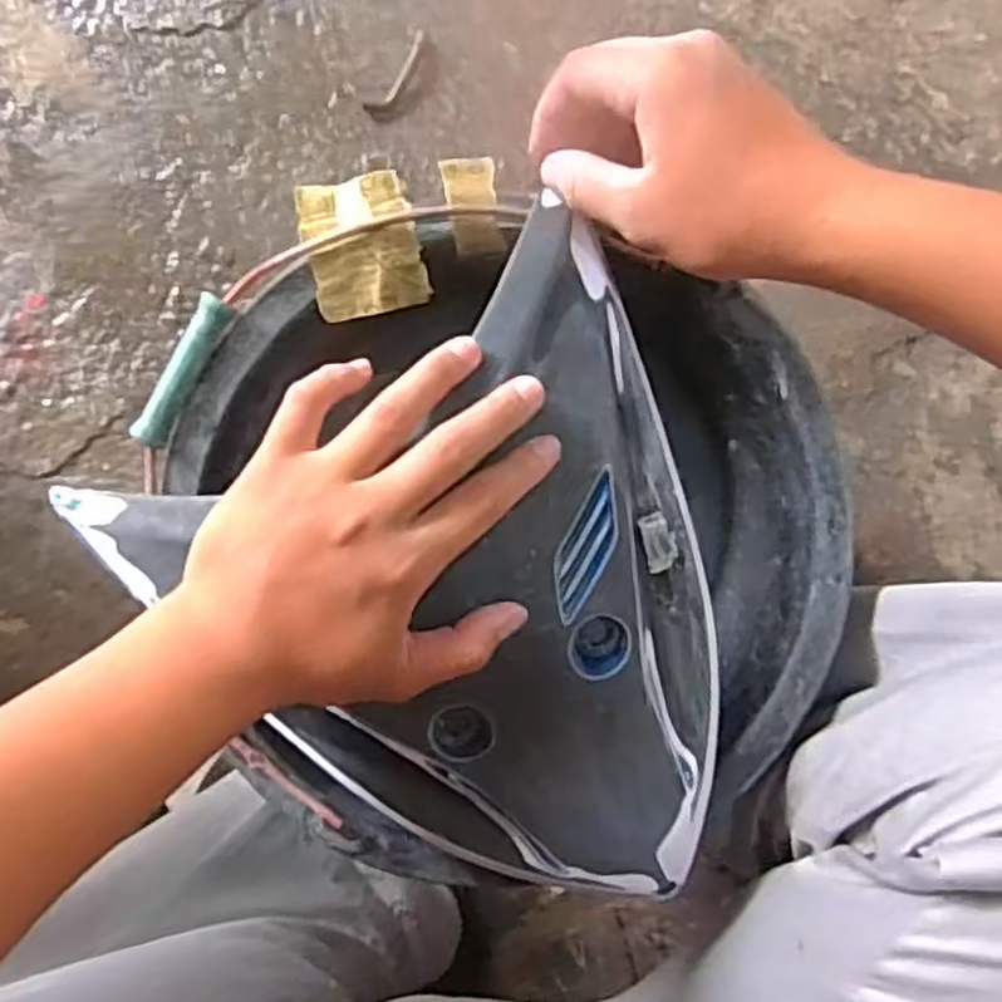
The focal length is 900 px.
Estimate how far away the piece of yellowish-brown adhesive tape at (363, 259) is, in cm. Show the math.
Edge pixels: (344, 181), (379, 315)
Physical span ≈ 6.3 cm
Span in the image = √((379 - 344)² + (315 - 181)²) = 138 px
Distance from the camera = focal length × physical span / span in the image = 900 × 6.3 / 138 = 41.1 cm
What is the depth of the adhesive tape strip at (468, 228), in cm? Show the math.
Edge pixels: (465, 158), (477, 254)
Physical span ≈ 4.5 cm
Span in the image = √((477 - 465)² + (254 - 158)²) = 97 px
Distance from the camera = focal length × physical span / span in the image = 900 × 4.5 / 97 = 41.8 cm
